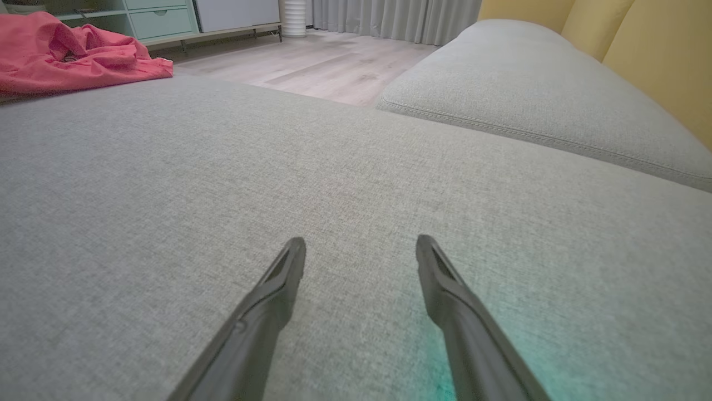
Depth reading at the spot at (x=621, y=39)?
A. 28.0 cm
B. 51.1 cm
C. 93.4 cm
C
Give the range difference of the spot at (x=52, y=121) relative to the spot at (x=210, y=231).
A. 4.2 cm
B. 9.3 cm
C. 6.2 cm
B
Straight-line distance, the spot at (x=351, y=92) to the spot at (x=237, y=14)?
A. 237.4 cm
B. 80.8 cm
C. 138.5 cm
C
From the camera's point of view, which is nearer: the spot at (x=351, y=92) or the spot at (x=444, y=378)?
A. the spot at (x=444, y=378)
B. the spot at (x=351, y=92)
A
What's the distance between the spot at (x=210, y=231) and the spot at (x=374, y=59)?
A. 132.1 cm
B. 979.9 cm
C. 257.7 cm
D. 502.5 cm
C
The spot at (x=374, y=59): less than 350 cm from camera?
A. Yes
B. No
A
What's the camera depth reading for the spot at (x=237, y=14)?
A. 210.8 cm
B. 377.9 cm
A
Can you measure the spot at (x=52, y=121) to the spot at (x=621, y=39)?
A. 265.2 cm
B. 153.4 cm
B
